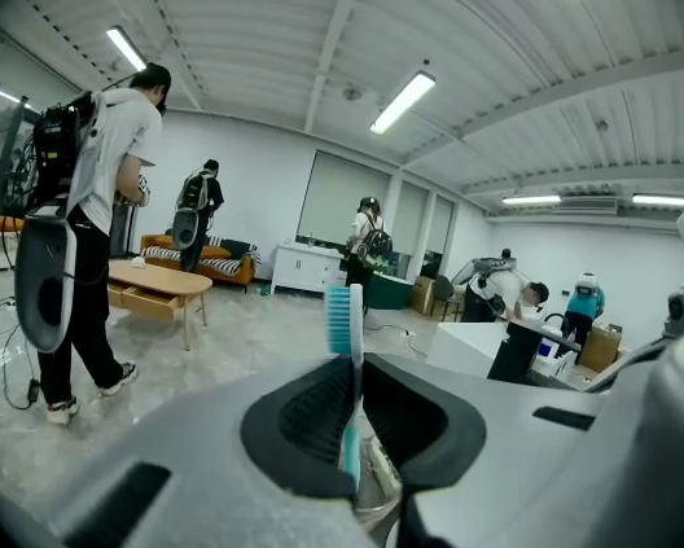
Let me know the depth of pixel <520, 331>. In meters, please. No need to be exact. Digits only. 0.2
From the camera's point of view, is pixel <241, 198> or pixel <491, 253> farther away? pixel <491, 253>
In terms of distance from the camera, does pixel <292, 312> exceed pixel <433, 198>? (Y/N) N
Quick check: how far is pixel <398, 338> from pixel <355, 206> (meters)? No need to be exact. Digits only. 2.5
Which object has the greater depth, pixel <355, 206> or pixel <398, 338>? pixel <355, 206>
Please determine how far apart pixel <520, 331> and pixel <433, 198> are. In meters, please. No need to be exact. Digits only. 4.4
